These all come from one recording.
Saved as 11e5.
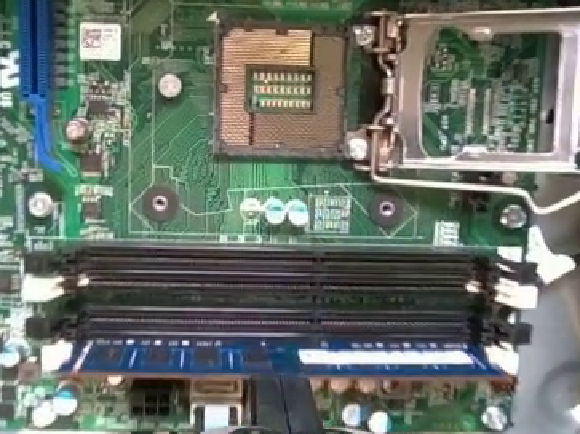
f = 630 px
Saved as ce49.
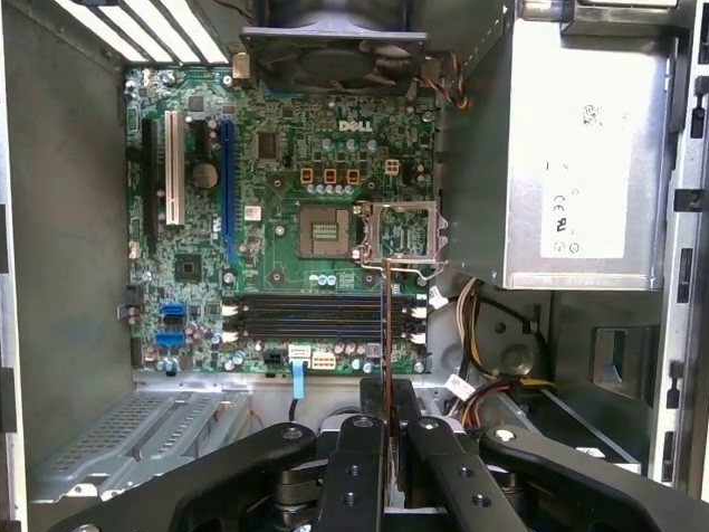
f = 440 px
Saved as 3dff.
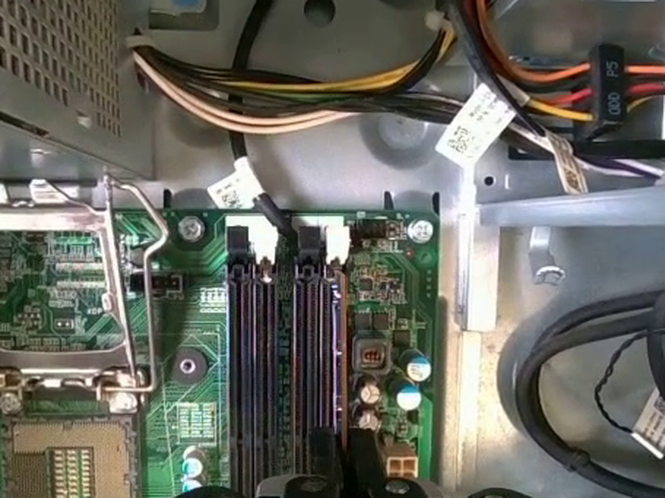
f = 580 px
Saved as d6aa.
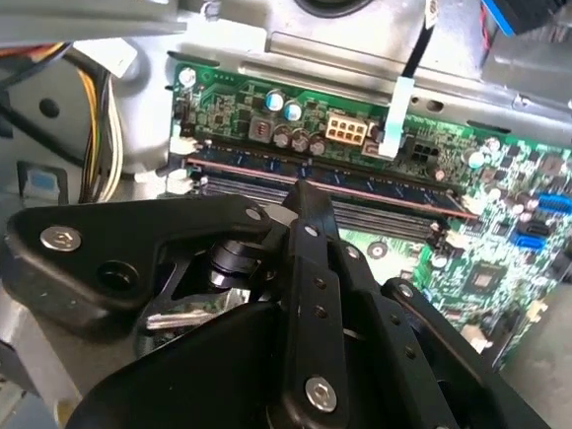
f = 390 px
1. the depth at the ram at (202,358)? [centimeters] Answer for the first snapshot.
Around 19.4 cm.
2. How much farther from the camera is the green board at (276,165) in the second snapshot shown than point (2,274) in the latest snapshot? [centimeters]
28.7 cm.
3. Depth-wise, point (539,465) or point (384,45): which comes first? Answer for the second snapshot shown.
Point (539,465).
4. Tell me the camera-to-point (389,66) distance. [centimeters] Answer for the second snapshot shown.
Around 24.9 cm.
